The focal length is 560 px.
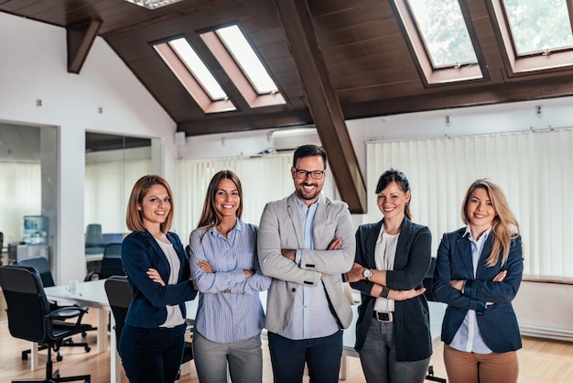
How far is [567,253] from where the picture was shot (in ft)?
18.3

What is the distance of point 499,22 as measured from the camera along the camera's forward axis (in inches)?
213

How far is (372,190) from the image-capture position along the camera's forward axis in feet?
22.5

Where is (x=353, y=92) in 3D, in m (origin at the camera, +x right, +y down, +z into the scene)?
(0.83, -1.23, 6.90)

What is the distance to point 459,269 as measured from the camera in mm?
2625

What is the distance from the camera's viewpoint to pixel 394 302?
2477mm

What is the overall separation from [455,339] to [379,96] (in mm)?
4616

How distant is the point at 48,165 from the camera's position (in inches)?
281

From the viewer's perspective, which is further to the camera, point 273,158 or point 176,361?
point 273,158

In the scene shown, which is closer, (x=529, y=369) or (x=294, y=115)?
(x=529, y=369)

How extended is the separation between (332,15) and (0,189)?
173 inches

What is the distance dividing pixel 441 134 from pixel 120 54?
4.60 meters

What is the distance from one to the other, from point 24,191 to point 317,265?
564cm

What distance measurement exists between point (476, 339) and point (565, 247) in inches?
145

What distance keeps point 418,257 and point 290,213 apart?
609mm

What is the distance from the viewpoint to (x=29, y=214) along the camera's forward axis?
696 cm

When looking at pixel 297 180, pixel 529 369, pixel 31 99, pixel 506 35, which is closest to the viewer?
pixel 297 180

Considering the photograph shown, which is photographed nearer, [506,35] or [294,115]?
[506,35]

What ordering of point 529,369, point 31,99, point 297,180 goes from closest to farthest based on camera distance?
point 297,180 < point 529,369 < point 31,99

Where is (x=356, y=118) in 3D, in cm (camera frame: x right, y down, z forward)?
(89, -92, 706)

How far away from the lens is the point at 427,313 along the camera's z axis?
8.29 feet

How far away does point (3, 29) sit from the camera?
6551 mm

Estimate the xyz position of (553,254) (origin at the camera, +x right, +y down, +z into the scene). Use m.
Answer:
(2.72, 0.64, 5.68)
